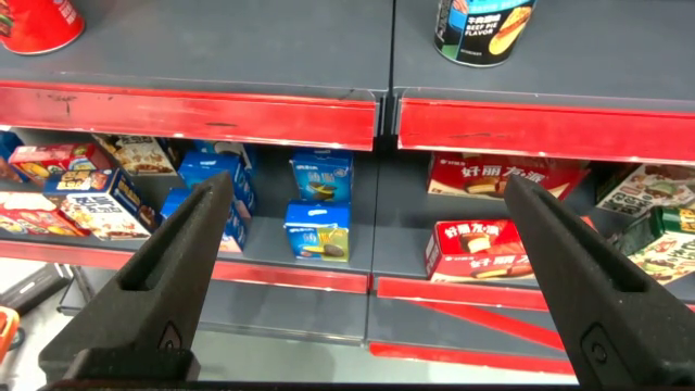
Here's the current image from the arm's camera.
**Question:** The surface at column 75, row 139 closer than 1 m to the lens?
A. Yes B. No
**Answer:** A. Yes

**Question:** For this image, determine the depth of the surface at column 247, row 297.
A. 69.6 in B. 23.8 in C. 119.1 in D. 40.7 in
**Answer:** D. 40.7 in

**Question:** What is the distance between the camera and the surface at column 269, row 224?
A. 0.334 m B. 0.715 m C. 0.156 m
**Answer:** B. 0.715 m

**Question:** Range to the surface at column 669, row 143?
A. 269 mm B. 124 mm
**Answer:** A. 269 mm

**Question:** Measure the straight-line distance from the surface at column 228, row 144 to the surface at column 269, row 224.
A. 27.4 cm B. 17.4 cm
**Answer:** B. 17.4 cm

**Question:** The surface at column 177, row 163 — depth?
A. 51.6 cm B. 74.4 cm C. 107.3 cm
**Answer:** B. 74.4 cm

